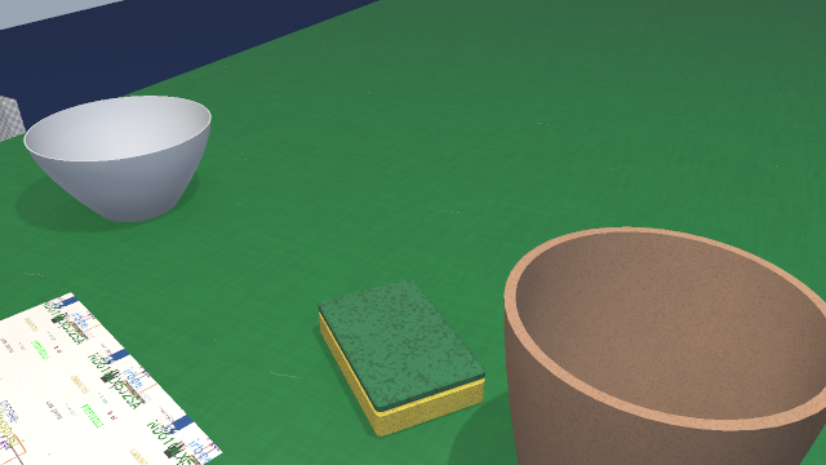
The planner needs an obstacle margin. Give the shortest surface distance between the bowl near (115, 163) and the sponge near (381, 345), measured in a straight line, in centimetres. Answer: 19
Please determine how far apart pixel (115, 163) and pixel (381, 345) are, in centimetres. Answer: 26
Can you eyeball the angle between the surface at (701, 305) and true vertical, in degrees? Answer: 7
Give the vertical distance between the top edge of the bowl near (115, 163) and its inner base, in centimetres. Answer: 7
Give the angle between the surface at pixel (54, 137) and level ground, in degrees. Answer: 69
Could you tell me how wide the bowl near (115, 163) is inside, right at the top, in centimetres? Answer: 15
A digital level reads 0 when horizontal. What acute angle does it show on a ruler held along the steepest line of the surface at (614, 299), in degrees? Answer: 83
